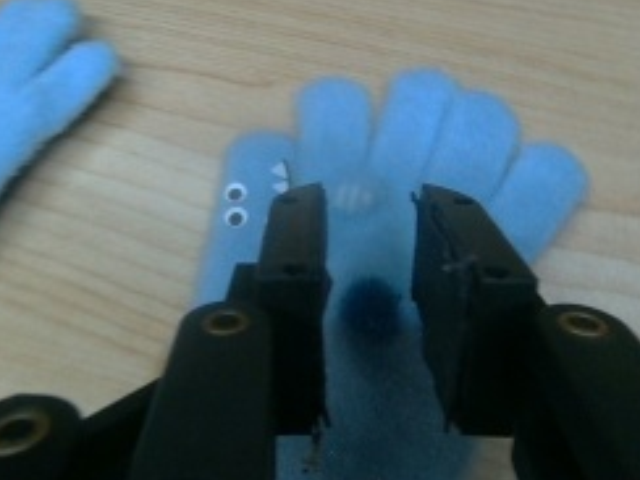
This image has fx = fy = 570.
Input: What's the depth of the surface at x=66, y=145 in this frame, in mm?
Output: 157 mm.
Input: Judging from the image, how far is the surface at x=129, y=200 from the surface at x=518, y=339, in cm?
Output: 10.8 cm.
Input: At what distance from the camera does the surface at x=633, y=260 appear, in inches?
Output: 5.4 in.
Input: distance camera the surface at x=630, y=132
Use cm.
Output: 15.3 cm.
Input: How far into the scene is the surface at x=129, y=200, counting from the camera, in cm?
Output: 15.0 cm.
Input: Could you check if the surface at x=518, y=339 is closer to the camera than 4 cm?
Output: No.
